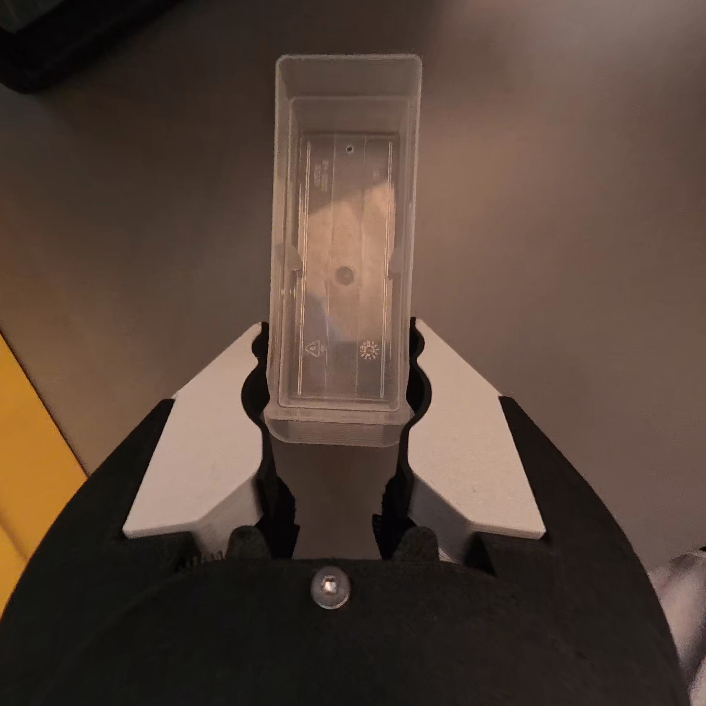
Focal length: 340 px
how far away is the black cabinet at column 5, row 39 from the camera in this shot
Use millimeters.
140 millimeters
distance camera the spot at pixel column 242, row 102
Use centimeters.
16.6 centimeters
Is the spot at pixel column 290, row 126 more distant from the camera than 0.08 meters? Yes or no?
yes
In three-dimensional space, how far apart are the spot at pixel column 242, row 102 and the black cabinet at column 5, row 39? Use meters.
0.098 meters
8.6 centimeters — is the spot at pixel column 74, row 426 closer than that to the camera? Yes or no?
no
